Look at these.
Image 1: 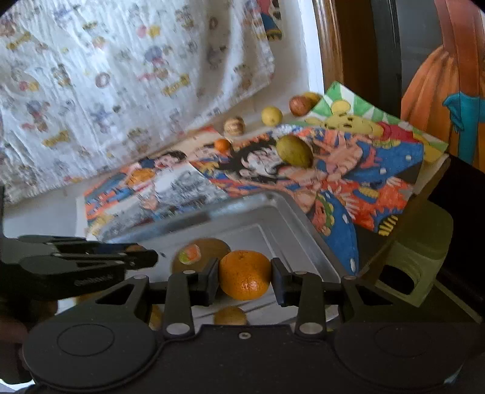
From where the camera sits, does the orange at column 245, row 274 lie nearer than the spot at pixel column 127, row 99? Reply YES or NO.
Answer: YES
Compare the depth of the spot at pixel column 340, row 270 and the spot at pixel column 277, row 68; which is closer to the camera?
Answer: the spot at pixel column 340, row 270
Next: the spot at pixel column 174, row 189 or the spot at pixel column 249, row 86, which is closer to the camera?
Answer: the spot at pixel column 174, row 189
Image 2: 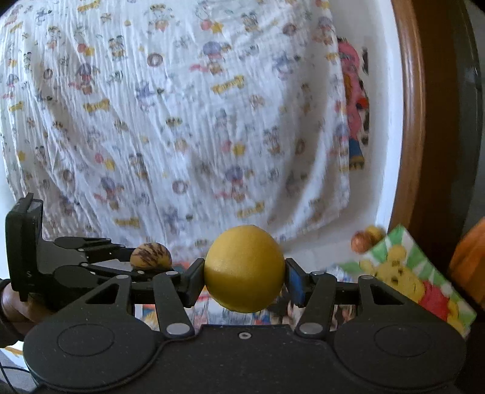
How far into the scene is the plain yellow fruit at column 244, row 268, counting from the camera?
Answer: approx. 11 cm
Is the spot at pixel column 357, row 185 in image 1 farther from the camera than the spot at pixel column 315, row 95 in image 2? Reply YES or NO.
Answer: NO
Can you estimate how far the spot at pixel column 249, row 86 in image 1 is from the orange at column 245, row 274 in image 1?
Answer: approx. 56 cm
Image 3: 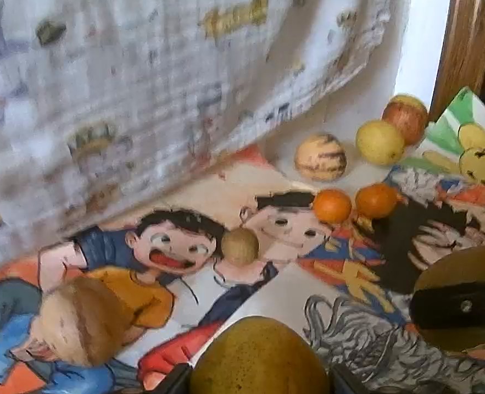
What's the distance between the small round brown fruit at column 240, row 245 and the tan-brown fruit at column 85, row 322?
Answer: approx. 13 cm
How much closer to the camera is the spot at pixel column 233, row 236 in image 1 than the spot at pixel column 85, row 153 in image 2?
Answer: 15 cm
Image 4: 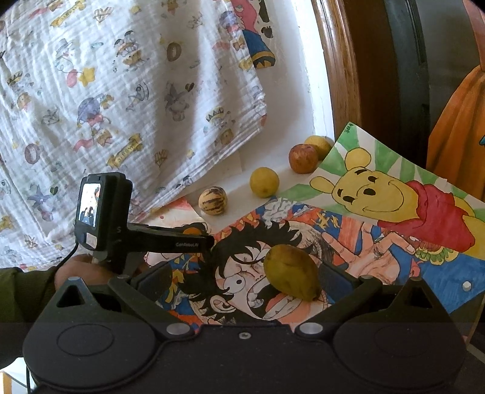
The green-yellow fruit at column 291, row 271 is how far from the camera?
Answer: approx. 22 cm
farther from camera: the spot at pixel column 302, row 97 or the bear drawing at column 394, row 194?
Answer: the spot at pixel column 302, row 97
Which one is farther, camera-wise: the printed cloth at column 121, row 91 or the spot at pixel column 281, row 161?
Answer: the spot at pixel column 281, row 161
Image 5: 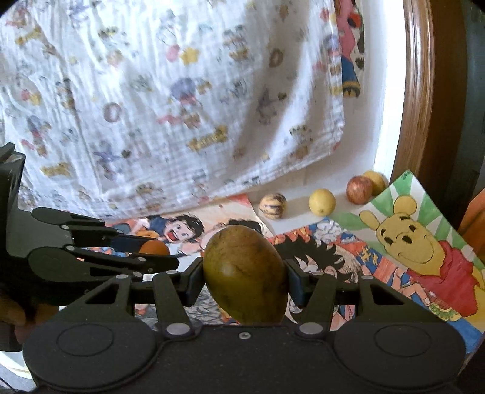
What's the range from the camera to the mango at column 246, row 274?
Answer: approx. 11 cm
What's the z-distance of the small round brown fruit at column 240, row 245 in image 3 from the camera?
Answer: approx. 28 cm
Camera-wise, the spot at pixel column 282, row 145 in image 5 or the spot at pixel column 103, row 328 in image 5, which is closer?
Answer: the spot at pixel column 103, row 328 in image 5
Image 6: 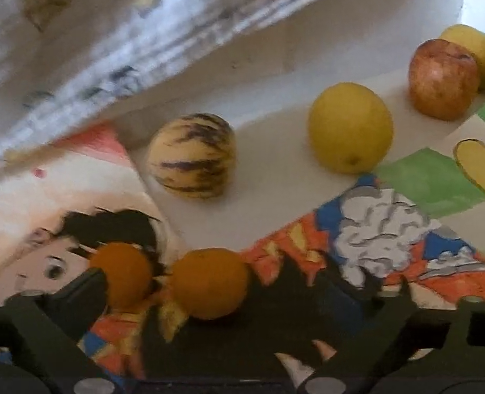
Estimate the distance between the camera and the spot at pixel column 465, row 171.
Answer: approx. 26 cm
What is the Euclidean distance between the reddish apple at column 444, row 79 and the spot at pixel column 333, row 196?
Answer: approx. 14 cm
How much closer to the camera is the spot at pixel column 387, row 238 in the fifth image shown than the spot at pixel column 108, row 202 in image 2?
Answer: 11 cm
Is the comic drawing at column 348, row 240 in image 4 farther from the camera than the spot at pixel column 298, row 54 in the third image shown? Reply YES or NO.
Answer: NO
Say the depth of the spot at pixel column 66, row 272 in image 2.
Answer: approx. 17 cm
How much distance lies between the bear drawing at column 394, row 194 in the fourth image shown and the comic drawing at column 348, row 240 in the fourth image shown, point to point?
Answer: approx. 17 cm
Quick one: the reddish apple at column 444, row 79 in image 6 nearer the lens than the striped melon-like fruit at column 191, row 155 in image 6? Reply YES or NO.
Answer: NO
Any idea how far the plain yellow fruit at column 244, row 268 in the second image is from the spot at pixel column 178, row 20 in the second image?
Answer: approx. 53 cm
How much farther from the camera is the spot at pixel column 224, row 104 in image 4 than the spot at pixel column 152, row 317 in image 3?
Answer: 14 cm
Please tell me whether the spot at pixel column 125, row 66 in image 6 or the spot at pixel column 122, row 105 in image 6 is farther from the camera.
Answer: the spot at pixel column 122, row 105 in image 6
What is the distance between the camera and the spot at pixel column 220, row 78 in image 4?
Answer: approx. 35 cm
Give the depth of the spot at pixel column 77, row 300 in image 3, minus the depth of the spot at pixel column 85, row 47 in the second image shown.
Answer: -13 cm
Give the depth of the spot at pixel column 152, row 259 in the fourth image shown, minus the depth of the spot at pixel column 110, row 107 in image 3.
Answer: 10 cm
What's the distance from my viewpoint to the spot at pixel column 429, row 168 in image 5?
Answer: approx. 41 cm
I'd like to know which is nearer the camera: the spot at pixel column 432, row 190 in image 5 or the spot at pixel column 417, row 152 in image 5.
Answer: the spot at pixel column 417, row 152 in image 5
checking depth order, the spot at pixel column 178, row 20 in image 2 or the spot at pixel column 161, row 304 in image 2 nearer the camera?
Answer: the spot at pixel column 161, row 304 in image 2
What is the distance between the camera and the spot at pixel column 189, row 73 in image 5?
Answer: approx. 30 cm
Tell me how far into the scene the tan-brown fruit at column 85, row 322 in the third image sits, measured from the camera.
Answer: approx. 19 cm
